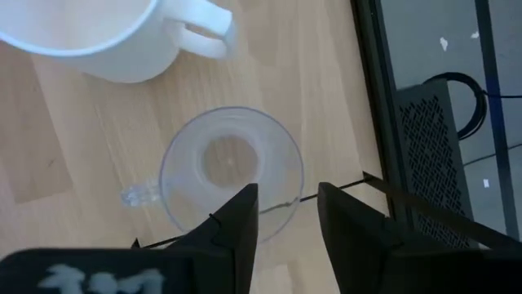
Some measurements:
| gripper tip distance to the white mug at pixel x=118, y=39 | 9cm |
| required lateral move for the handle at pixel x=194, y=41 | left |
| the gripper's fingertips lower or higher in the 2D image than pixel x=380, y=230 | higher |
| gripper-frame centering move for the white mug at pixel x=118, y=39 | 7cm left, then 6cm up |
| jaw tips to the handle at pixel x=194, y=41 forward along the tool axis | 9cm |
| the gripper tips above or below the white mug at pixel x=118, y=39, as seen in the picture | below |
